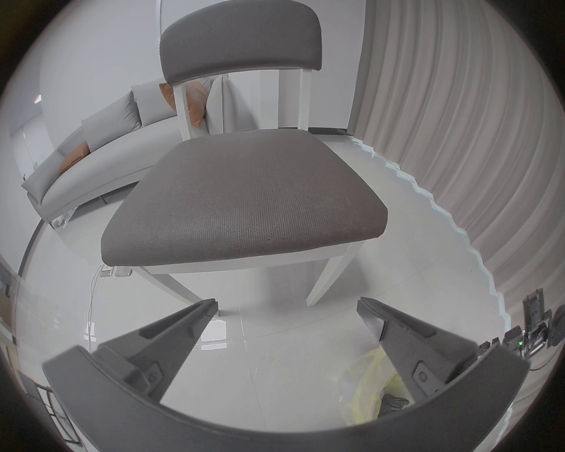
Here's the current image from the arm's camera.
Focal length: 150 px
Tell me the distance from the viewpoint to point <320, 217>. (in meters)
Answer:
About 0.149 m from the camera.
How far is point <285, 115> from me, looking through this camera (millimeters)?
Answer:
I'd say 1464 mm.
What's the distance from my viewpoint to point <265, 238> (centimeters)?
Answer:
13.6 cm from the camera.
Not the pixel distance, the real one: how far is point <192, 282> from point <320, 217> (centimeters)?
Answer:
Roughly 58.6 cm.
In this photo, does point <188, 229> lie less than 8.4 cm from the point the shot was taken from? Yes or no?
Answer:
no
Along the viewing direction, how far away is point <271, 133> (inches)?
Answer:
Point <271, 133> sits about 13.0 in away.
